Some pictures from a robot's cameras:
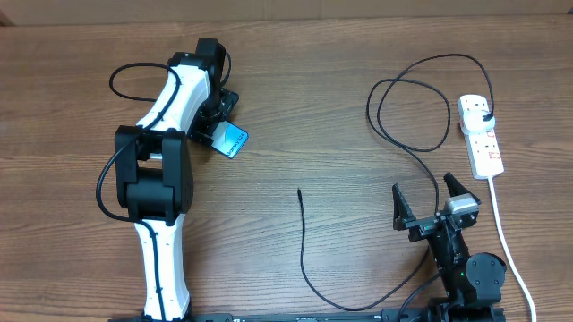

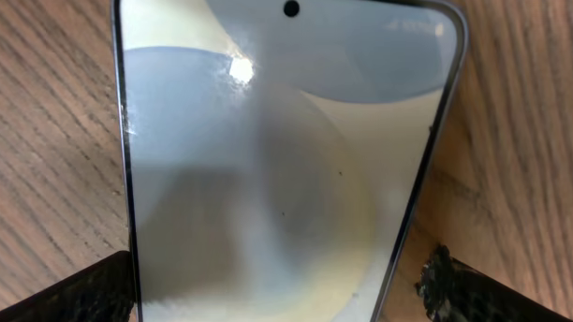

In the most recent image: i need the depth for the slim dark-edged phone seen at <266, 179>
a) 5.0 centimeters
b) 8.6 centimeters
b
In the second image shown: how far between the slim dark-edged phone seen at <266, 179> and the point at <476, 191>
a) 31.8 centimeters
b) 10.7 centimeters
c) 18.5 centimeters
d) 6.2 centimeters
d
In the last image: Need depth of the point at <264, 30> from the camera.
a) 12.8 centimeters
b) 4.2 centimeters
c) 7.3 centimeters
c
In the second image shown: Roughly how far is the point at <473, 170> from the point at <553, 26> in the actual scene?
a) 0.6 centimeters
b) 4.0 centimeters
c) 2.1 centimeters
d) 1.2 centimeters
b
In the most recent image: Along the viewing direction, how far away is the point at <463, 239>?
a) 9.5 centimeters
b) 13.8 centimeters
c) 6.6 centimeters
a
